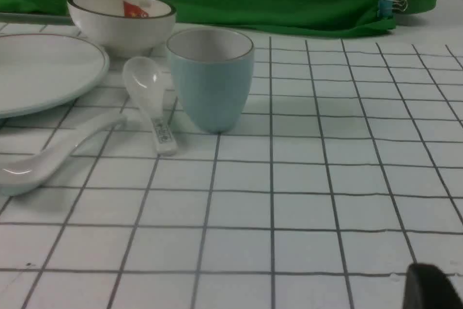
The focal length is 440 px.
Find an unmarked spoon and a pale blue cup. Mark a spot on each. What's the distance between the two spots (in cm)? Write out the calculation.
Unmarked spoon: at (36, 159), depth: about 36.2 cm
Pale blue cup: at (212, 80), depth: about 36.6 cm
Difference across the image: about 15.8 cm
Depth difference = 36.6 - 36.2 = 0.4 cm
Total distance = sqrt(difference across the image^2 + depth difference^2) = sqrt(15.8^2 + 0.4^2) = 15.8 cm
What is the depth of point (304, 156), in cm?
39.3
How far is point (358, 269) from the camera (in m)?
0.295
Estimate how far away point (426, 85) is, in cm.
52.6
